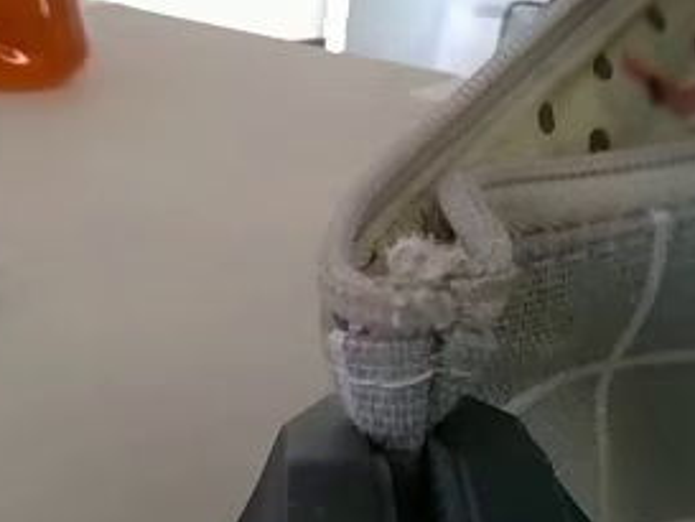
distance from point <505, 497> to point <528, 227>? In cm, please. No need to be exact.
approx. 3 cm

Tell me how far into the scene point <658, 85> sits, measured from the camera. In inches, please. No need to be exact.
approx. 5 in

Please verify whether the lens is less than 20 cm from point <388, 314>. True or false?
true

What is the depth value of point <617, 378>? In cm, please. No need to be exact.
approx. 11 cm

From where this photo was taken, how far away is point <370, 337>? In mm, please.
approx. 77 mm

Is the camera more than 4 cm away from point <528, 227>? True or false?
true

